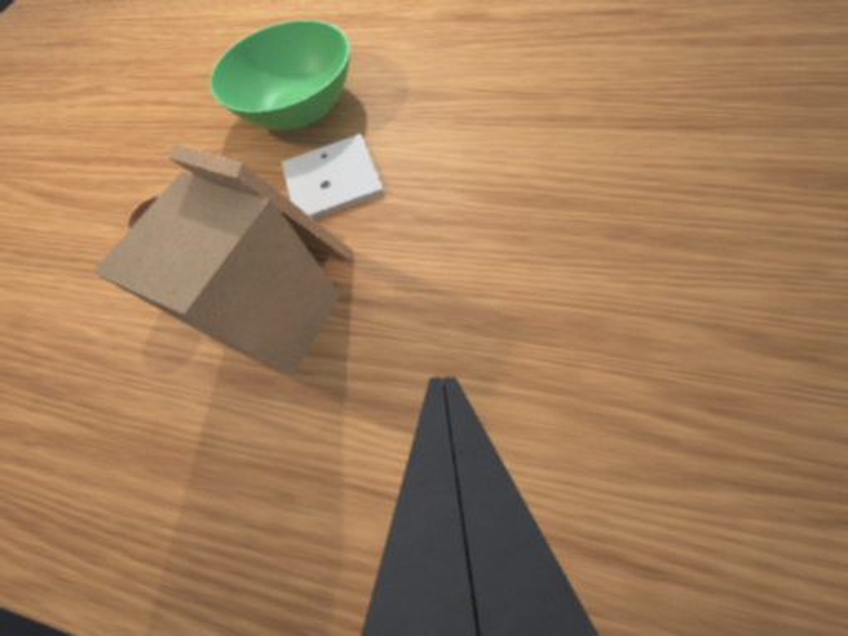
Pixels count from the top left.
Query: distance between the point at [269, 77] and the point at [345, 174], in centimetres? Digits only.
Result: 20.9
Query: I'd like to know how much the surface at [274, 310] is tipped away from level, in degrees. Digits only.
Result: 90
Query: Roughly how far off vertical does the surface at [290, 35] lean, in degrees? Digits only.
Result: 23
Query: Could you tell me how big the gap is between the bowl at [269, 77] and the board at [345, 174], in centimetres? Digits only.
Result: 3.3
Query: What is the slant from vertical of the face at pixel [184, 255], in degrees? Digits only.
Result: 90
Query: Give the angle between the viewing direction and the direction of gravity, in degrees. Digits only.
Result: 26
